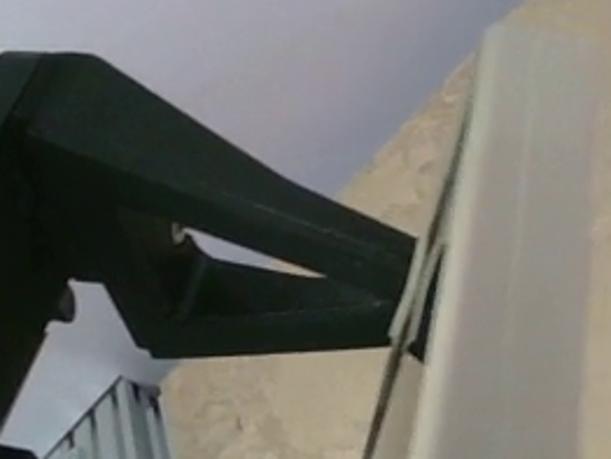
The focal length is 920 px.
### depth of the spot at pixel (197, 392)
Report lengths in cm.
Around 69.7 cm

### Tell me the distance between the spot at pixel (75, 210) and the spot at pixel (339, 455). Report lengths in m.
Around 0.412 m

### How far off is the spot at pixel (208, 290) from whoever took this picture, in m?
Around 0.180 m

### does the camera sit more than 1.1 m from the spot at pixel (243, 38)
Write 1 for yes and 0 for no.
0

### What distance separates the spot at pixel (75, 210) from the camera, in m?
Around 0.158 m

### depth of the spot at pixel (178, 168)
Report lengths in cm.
Around 14.5 cm

